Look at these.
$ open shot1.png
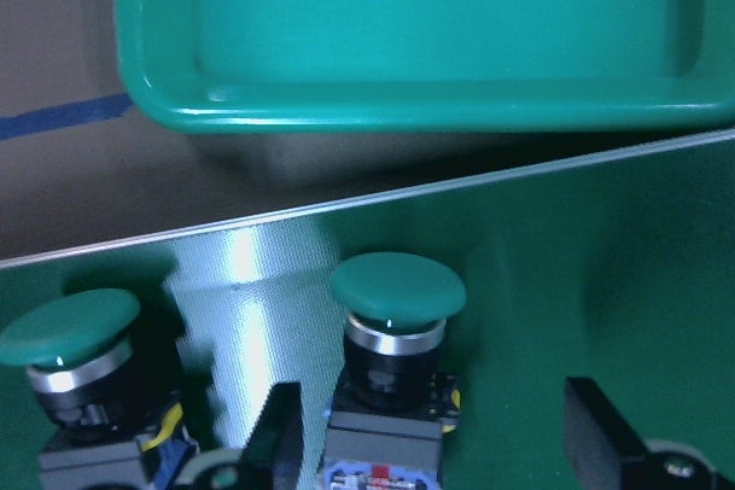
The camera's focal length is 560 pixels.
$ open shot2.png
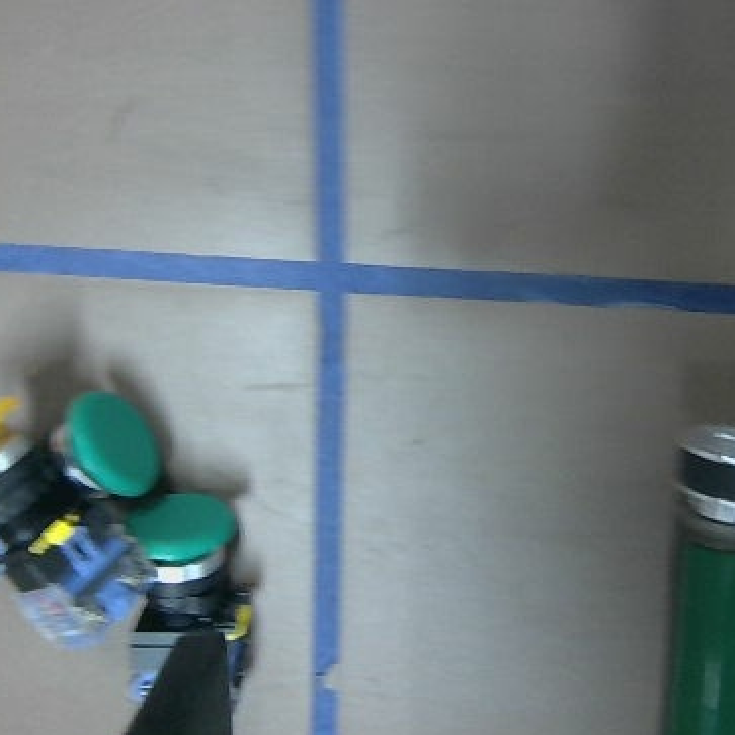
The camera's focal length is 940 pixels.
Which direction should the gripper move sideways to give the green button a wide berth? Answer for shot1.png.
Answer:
right
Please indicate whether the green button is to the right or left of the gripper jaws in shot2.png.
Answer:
left
